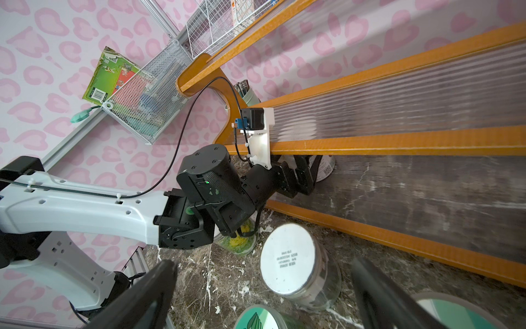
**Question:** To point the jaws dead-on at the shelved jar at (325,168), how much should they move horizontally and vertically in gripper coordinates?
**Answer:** Right by 14.0 centimetres, down by 10.1 centimetres

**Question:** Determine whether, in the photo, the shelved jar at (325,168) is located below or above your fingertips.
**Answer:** Above

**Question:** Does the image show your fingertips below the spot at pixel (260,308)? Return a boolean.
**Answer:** False

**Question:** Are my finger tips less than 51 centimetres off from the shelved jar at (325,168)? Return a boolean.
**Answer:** True

